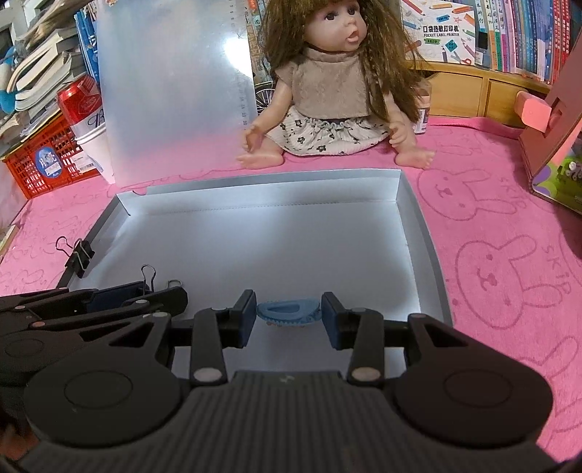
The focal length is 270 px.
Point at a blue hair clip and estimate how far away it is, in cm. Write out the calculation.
Location: (288, 312)
Opposite edges: (288, 300), (290, 326)
Apparent size = √((290 - 288)² + (326 - 300)²) = 26 px
Actual size ≈ 1.6 cm
Distance = focal length · actual size / apparent size = 270 · 1.6 / 26 = 16.6 cm
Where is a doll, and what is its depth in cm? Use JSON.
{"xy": [335, 91], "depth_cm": 26.5}
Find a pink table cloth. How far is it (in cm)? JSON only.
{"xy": [490, 276], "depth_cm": 16.3}
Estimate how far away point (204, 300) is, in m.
0.187
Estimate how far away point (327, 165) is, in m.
0.286
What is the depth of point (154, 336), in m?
0.070
